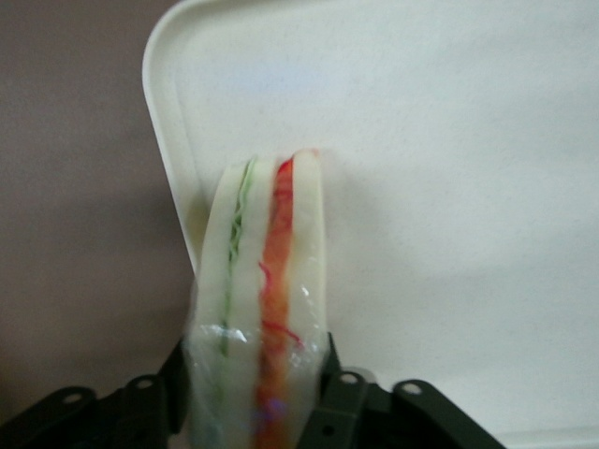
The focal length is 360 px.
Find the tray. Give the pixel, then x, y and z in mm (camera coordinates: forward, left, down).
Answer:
(449, 187), at (174, -71, -20)

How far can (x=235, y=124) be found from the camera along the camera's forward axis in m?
0.173

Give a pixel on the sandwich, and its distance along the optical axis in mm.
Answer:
(267, 299), 126 mm

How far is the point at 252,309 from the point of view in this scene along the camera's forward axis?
12.6cm

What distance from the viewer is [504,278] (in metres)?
0.185

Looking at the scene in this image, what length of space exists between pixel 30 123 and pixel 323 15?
0.155m

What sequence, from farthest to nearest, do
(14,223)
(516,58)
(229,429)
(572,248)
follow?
(14,223) → (572,248) → (516,58) → (229,429)

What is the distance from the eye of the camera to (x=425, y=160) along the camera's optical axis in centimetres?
17.1

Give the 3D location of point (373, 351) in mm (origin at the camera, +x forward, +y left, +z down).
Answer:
(202, -40, 68)

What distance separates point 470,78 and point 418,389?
0.133 meters

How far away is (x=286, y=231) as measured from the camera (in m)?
0.140

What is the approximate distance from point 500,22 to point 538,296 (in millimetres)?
132

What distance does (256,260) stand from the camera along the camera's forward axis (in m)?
0.135

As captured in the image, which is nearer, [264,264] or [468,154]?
[264,264]

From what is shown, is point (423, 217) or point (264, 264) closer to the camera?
point (264, 264)

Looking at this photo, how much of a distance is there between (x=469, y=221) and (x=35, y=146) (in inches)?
8.80

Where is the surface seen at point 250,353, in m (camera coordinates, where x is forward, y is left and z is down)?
(0.121, 0.017, 0.041)

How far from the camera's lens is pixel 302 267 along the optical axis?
134mm

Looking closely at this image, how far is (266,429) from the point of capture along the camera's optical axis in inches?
4.59
